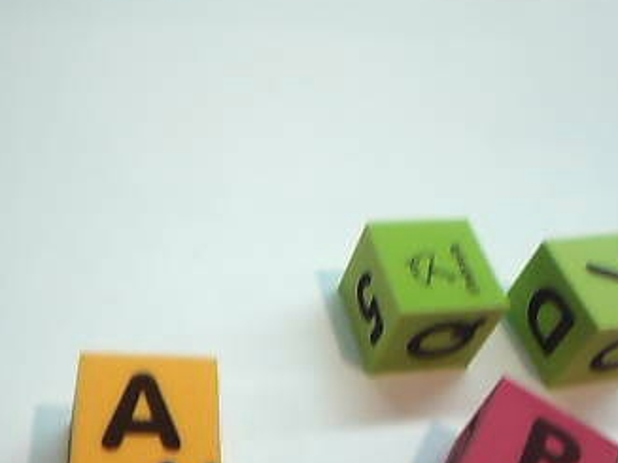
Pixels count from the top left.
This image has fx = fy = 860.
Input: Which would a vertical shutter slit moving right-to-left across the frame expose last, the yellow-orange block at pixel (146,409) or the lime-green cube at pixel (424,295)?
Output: the yellow-orange block
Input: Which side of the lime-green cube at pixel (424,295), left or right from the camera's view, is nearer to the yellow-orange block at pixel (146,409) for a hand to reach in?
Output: left
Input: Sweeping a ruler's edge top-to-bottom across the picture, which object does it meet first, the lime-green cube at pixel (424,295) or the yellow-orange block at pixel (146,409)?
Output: the lime-green cube
